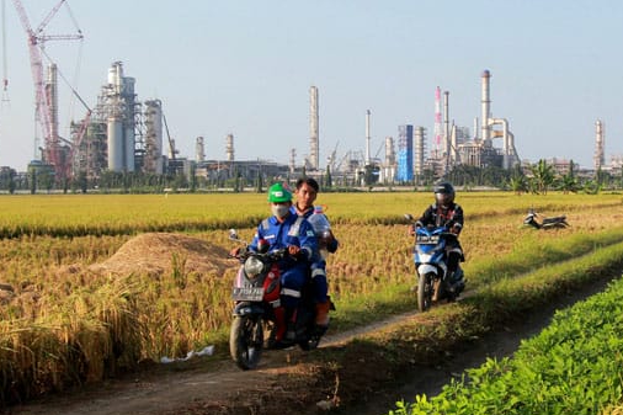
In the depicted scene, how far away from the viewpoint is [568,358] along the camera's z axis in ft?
21.3

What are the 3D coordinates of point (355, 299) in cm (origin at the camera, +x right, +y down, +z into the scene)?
(70, 146, 1357)

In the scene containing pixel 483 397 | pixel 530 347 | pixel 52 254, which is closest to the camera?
pixel 483 397

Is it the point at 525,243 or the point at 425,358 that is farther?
the point at 525,243

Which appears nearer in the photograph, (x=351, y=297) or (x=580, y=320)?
(x=580, y=320)

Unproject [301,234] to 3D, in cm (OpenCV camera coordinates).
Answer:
(-10, 29, 921)

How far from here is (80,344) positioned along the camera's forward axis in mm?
8380

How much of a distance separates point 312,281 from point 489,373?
8.45ft

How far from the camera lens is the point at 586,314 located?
9.11 meters

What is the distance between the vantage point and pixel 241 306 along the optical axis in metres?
8.55

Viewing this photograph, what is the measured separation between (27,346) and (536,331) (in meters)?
7.38

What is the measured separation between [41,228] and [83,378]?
74.3 feet

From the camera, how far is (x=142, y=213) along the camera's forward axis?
127 ft

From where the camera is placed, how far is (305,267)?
9.22m

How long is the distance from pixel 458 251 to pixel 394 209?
104 ft

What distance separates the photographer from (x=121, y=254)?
725 inches

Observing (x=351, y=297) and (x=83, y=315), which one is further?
(x=351, y=297)

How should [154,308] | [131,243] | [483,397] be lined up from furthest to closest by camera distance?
[131,243] → [154,308] → [483,397]

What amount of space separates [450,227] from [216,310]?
366cm

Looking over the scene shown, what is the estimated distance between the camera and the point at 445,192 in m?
12.8

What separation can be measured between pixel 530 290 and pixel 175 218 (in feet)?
74.1

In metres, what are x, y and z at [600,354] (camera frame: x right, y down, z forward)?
(2.31, 1.18, 6.67)

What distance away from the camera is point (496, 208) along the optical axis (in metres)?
47.6
